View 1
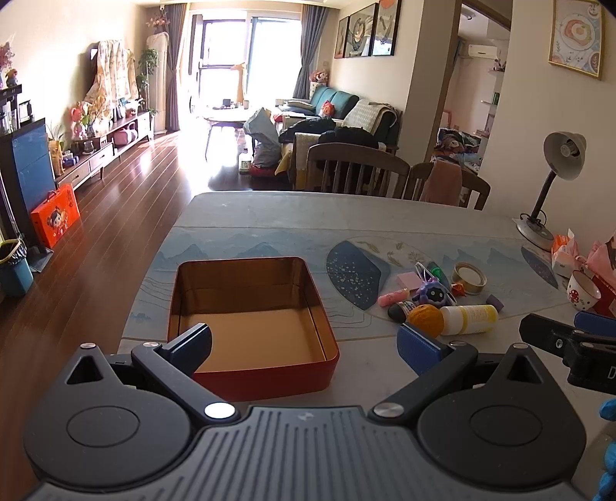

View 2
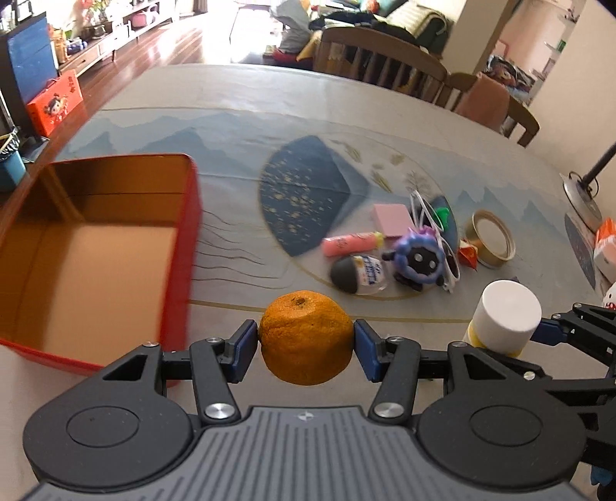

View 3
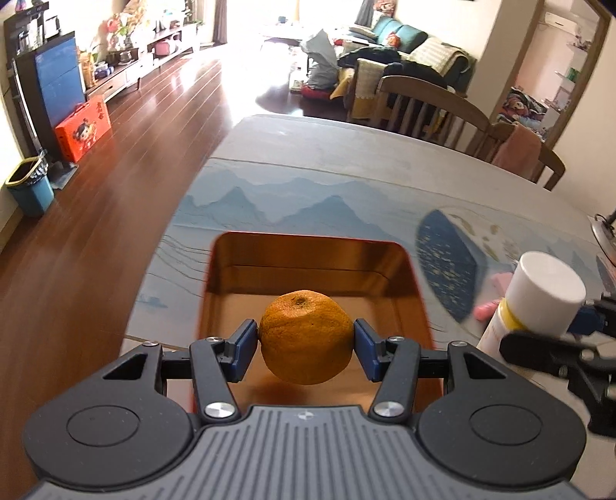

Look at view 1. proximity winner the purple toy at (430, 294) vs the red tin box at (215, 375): red tin box
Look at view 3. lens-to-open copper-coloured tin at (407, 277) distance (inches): 10
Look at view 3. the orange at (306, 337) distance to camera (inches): 5
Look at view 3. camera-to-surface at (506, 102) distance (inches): 95
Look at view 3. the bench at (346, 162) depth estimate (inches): 18
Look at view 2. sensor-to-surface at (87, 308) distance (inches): 8
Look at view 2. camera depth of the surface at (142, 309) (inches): 8
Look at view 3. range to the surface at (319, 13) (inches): 127
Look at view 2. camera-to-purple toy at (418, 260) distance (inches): 9
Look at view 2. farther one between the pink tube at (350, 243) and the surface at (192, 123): surface at (192, 123)
